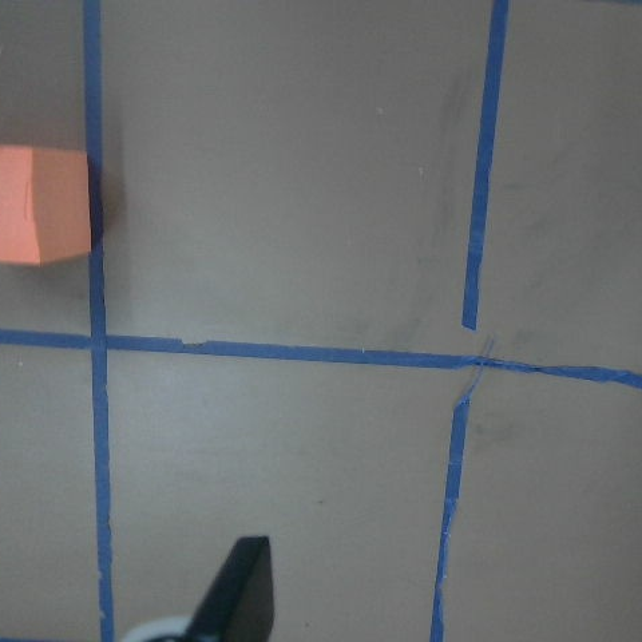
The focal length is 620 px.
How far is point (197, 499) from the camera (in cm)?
43.5
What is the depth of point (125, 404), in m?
0.419
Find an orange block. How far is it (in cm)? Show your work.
Position in the image: (35, 203)
Endpoints: (35, 147), (35, 264)
Size in pixels = 264 - 147 = 117 px
Real size ≈ 6.2 cm
Depth = focal length · real size / size in pixels = 620 · 6.2 / 117 = 32.9 cm
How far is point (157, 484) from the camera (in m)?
0.432
